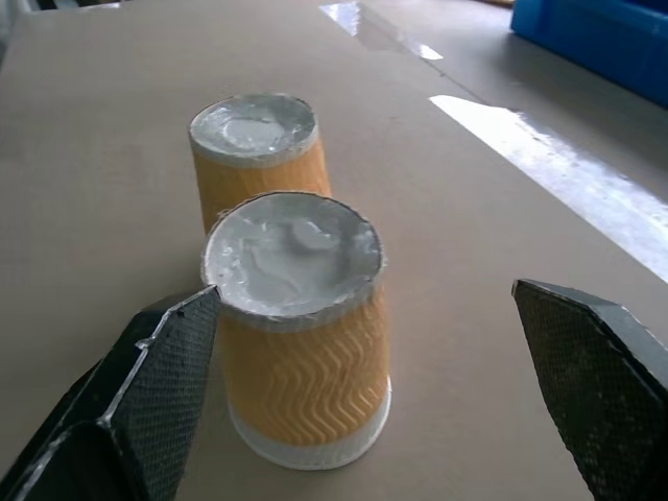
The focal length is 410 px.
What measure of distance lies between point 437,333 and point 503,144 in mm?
179

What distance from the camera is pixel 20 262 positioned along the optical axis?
0.219 meters

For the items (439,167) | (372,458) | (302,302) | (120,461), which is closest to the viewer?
(120,461)

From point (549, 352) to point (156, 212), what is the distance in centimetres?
22.2

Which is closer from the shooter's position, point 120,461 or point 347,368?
point 120,461

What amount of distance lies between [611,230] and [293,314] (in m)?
0.209

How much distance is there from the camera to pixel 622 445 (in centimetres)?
6.4

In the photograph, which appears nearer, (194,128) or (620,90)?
(194,128)

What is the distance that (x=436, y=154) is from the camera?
0.285 metres

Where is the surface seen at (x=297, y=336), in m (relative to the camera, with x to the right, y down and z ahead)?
(-0.009, 0.023, 0.110)

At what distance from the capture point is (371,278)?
0.111 m

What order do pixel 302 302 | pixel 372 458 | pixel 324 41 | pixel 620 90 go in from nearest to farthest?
pixel 302 302 < pixel 372 458 < pixel 620 90 < pixel 324 41

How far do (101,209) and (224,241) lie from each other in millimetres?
167

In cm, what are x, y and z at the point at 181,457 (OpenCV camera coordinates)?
(-2.7, 3.8, 7.5)

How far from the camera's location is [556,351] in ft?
0.272

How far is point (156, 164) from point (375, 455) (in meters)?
0.231

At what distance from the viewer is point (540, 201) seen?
0.249m

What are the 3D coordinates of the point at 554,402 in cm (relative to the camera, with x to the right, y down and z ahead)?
(4.6, 3.1, 8.4)

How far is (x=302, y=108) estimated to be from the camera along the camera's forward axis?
16.6cm

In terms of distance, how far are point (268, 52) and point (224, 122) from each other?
304 millimetres

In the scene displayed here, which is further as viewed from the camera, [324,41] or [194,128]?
[324,41]

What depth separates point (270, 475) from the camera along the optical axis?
0.142 metres

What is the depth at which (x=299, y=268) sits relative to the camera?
11.5 centimetres
